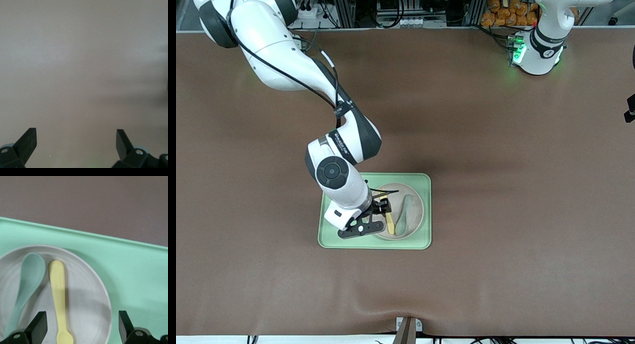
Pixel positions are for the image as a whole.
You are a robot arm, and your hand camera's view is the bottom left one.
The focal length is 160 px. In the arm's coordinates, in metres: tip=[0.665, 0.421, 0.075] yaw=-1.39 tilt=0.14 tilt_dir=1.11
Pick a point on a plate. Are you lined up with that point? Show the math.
Plate: at (88, 300)
Going straight down, the gripper lands at: (90, 298)
Error right in the picture ≈ -0.003 m
Error up in the picture ≈ -0.003 m
Picture right, in the arm's axes = (cos(yaw), sin(yaw)) = (cos(-1.39), sin(-1.39)) = (0.180, -0.984)
Picture up, in the arm's axes = (-sin(yaw), cos(yaw)) = (0.984, 0.180)
Move = error right · picture right + error up · picture up = -0.003 · (0.180, -0.984) + (-0.003) · (0.984, 0.180) = (-0.003, 0.002) m
New position = tip + move = (0.665, 0.421) + (-0.003, 0.002) = (0.662, 0.423) m
Length of the move = √((-0.003)² + 0.002²) = 0.004 m
Lined up (within 0.02 m)? 0.004 < 0.02, so yes
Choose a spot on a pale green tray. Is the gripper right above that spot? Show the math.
Pale green tray: at (156, 283)
Going straight down, the gripper lands at: (90, 298)
Error right in the picture ≈ 0.097 m
Error up in the picture ≈ 0.022 m
Picture right, in the arm's axes = (cos(yaw), sin(yaw)) = (cos(-1.39), sin(-1.39)) = (0.180, -0.984)
Picture up, in the arm's axes = (-sin(yaw), cos(yaw)) = (0.984, 0.180)
Move = error right · picture right + error up · picture up = 0.097 · (0.180, -0.984) + 0.022 · (0.984, 0.180) = (0.039, -0.091) m
New position = tip + move = (0.665, 0.421) + (0.039, -0.091) = (0.704, 0.330) m
Length of the move = √(0.039² + (-0.091)²) = 0.099 m
Lined up (within 0.02 m)? 0.099 ≥ 0.02, so no
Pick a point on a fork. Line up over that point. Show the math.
Fork: at (61, 307)
Going straight down, the gripper lands at: (90, 298)
Error right in the picture ≈ -0.042 m
Error up in the picture ≈ -0.012 m
Picture right, in the arm's axes = (cos(yaw), sin(yaw)) = (cos(-1.39), sin(-1.39)) = (0.180, -0.984)
Picture up, in the arm's axes = (-sin(yaw), cos(yaw)) = (0.984, 0.180)
Move = error right · picture right + error up · picture up = -0.042 · (0.180, -0.984) + (-0.012) · (0.984, 0.180) = (-0.019, 0.039) m
New position = tip + move = (0.665, 0.421) + (-0.019, 0.039) = (0.646, 0.460) m
Length of the move = √((-0.019)² + 0.039²) = 0.043 m
Lined up already (within 0.02 m)? 0.043 ≥ 0.02, so no
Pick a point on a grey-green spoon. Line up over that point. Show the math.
Grey-green spoon: at (26, 283)
Going straight down, the gripper lands at: (90, 298)
Error right in the picture ≈ -0.090 m
Error up in the picture ≈ 0.026 m
Picture right, in the arm's axes = (cos(yaw), sin(yaw)) = (cos(-1.39), sin(-1.39)) = (0.180, -0.984)
Picture up, in the arm's axes = (-sin(yaw), cos(yaw)) = (0.984, 0.180)
Move = error right · picture right + error up · picture up = -0.090 · (0.180, -0.984) + 0.026 · (0.984, 0.180) = (0.009, 0.093) m
New position = tip + move = (0.665, 0.421) + (0.009, 0.093) = (0.674, 0.514) m
Length of the move = √(0.009² + 0.093²) = 0.093 m
Lined up already (within 0.02 m)? 0.093 ≥ 0.02, so no
